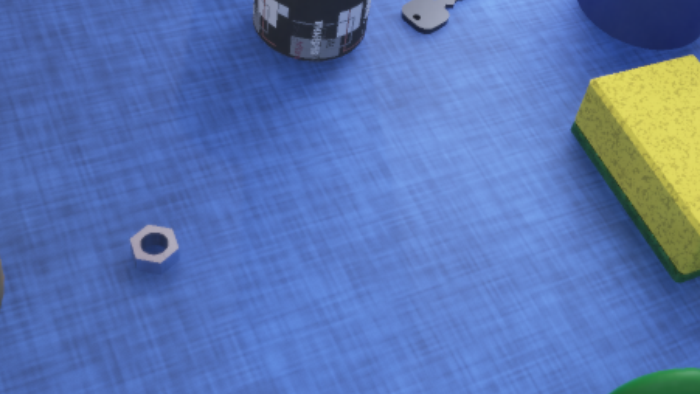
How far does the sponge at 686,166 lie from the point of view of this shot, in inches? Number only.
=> 16.7
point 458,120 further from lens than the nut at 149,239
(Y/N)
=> Y.
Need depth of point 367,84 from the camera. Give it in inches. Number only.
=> 19.0
